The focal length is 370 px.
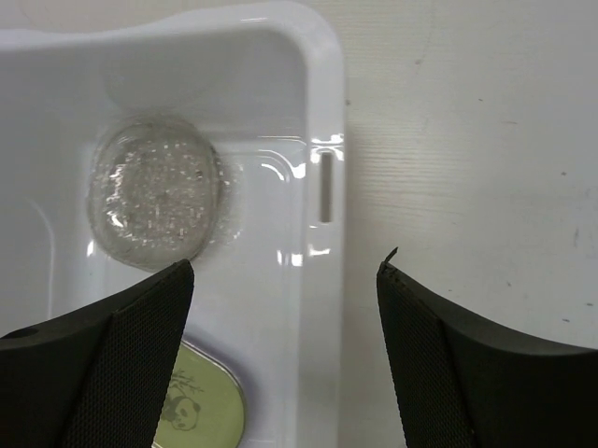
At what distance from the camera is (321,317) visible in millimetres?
197

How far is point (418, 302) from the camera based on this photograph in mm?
100

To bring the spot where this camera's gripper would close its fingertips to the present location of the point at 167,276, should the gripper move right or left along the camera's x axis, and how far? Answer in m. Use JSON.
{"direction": "left", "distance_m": 0.038}

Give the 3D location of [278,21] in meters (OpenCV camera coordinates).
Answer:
(-0.012, -0.120, 0.209)

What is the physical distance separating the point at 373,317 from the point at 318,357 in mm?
148

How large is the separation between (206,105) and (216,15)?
0.09 meters

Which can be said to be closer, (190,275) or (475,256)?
(190,275)

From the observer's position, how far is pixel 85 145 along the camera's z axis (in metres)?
0.38

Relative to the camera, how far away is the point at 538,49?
0.31 meters

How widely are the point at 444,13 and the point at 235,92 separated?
0.21 m

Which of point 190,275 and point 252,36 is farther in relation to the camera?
point 252,36

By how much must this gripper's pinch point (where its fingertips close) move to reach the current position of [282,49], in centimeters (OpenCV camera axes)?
(-0.3, -12.3, 6.4)

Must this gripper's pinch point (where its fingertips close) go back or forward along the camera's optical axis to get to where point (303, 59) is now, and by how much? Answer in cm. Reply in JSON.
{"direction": "forward", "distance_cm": 5.6}

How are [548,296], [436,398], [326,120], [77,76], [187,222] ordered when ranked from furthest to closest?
[187,222] → [548,296] → [77,76] → [326,120] → [436,398]

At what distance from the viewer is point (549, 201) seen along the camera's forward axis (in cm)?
30.5

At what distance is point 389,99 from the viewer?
0.34 m

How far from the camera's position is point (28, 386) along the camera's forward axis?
59mm

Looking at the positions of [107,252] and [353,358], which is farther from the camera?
[107,252]

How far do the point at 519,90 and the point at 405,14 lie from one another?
0.12 m

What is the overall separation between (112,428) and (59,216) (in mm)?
347

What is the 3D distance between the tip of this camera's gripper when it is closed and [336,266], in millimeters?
54

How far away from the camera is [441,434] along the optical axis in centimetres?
8.2

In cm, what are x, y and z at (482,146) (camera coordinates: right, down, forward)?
(16.0, -7.3, 31.8)

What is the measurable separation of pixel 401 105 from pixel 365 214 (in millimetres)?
104

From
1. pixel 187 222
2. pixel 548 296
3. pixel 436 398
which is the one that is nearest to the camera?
pixel 436 398

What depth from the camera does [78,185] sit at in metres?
0.38

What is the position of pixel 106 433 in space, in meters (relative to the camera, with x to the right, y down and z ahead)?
(-0.045, 0.048, 0.084)
